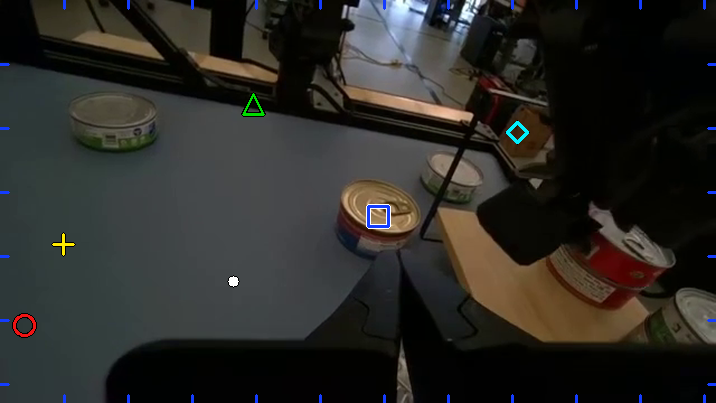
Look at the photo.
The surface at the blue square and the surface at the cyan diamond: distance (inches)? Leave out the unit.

107.4

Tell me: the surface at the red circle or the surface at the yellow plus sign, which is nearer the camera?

surface at the red circle

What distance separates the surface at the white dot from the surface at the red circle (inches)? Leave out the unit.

5.4

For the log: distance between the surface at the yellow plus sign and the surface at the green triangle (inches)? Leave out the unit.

13.1

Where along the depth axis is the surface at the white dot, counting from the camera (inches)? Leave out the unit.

12.3

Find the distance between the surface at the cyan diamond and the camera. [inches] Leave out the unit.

108.8

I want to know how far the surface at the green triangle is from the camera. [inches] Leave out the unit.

22.0

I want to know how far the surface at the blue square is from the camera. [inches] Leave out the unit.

14.5

